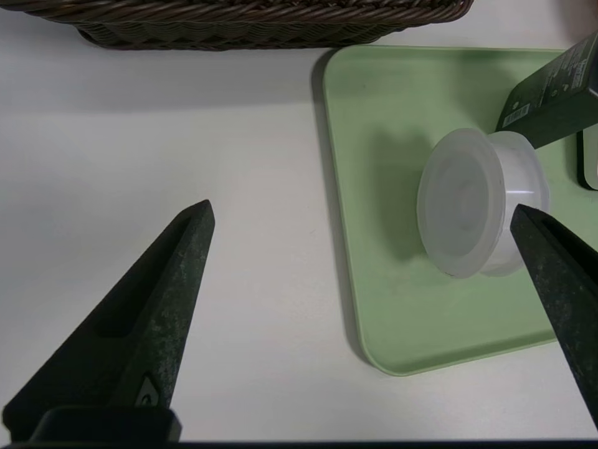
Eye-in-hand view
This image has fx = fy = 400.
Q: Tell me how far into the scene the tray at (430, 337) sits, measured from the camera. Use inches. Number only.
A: 12.4
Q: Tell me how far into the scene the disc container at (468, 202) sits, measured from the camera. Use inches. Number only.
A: 10.4
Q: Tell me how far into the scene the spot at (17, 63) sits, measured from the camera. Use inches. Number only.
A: 11.7
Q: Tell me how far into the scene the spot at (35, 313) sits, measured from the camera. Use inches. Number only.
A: 10.8
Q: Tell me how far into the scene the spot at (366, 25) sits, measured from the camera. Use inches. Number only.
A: 10.9
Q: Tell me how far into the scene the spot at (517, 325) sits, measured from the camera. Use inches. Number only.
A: 13.0
